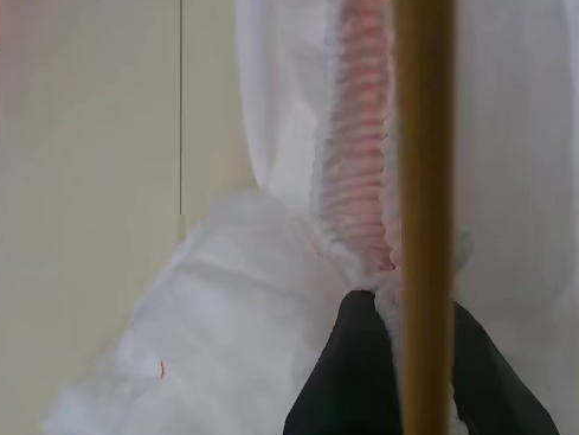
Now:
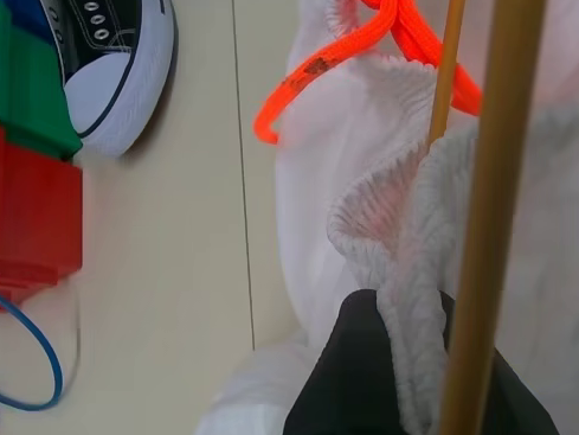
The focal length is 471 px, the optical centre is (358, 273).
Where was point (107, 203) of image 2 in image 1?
out of view
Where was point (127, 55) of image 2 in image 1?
out of view
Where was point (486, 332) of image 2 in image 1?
on the gripper
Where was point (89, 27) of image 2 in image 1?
out of view
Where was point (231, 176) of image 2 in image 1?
out of view
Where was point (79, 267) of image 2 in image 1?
out of view
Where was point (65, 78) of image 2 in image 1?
out of view
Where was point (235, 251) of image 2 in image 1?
[168, 9]
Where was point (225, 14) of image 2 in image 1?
out of view
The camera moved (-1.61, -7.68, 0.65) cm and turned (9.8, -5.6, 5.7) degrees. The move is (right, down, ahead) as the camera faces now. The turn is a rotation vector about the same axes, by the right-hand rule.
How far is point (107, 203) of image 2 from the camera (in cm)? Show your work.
Match in image 1: out of view, so can't triangulate
Estimated depth ≈ 38.7 cm
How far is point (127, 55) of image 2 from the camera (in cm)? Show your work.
Match in image 1: out of view, so can't triangulate
Estimated depth ≈ 33.3 cm
